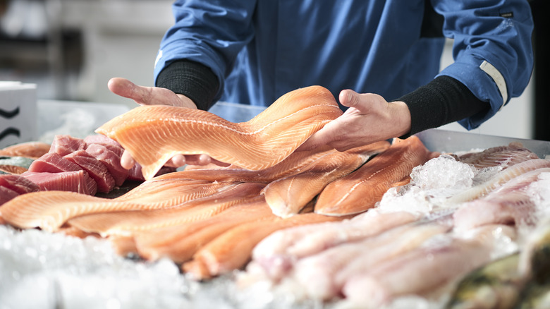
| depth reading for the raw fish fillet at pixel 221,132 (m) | 0.926 |
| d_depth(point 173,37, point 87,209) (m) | 0.509 |
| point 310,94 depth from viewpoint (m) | 1.066 |
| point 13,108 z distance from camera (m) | 1.328 |
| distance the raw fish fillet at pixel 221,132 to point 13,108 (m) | 0.616 |
